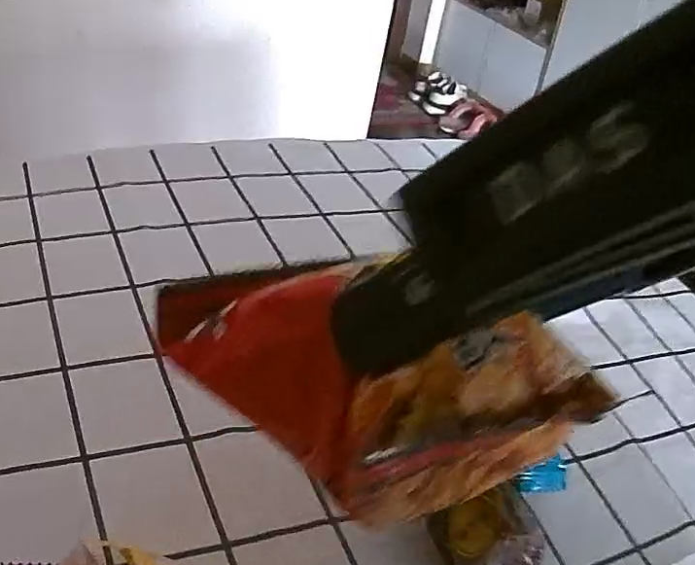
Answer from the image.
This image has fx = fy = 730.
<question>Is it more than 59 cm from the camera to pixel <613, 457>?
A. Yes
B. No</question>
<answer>B</answer>
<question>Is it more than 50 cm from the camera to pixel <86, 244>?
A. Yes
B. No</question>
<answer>B</answer>
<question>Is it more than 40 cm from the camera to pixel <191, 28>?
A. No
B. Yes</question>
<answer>B</answer>
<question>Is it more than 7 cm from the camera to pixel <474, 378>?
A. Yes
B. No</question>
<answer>A</answer>
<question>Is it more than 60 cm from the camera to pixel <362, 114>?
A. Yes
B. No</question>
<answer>A</answer>
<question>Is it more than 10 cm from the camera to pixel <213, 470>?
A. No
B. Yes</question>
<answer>B</answer>
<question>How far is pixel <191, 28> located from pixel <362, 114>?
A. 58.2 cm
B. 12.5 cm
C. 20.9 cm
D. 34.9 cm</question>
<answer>D</answer>
